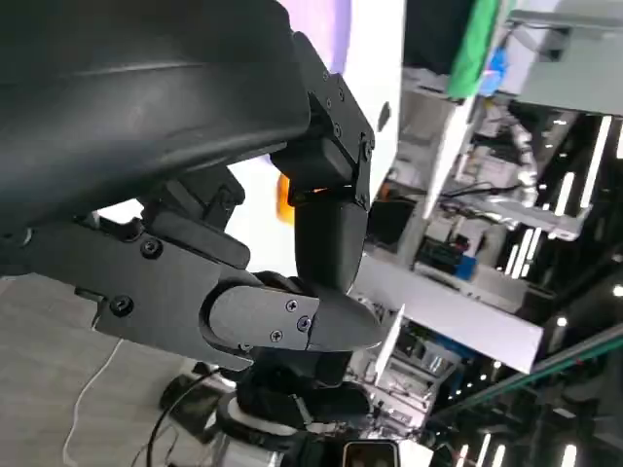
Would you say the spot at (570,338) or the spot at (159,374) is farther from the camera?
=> That would be the spot at (570,338).
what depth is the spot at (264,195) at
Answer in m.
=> That's 0.41m.
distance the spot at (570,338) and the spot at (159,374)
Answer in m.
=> About 3.73m, straight-line.
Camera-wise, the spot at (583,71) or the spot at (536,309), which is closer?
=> That's the spot at (583,71).
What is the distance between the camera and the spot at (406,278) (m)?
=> Its depth is about 2.80m.
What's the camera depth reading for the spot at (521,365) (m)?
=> 2.48m from the camera.
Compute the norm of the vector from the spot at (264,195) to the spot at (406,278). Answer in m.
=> They're about 2.53m apart.
